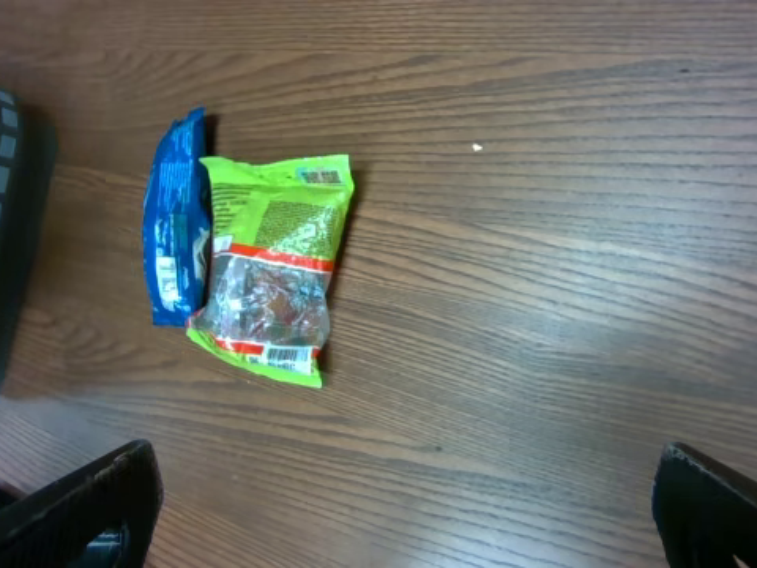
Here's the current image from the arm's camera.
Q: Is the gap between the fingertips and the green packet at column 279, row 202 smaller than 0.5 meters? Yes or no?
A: Yes
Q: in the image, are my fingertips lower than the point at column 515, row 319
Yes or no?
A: Yes.
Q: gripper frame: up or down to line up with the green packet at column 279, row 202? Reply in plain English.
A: To aim directly at the green packet at column 279, row 202, the end effector must shift, in its own frame, down.
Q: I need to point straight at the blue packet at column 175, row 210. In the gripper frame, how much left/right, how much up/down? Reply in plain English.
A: To line the gripper up with the blue packet at column 175, row 210 in its own frame, it should move 0.192 meters left and 0.051 meters down.
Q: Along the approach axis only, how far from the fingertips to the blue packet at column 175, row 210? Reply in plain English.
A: 0.337 meters.
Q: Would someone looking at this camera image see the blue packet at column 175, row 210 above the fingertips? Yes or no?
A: Yes.
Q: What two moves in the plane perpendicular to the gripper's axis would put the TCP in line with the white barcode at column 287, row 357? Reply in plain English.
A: Move the gripper 0.091 meters left and 0.147 meters down.
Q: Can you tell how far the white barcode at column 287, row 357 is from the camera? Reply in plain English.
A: It's about 0.396 meters away.
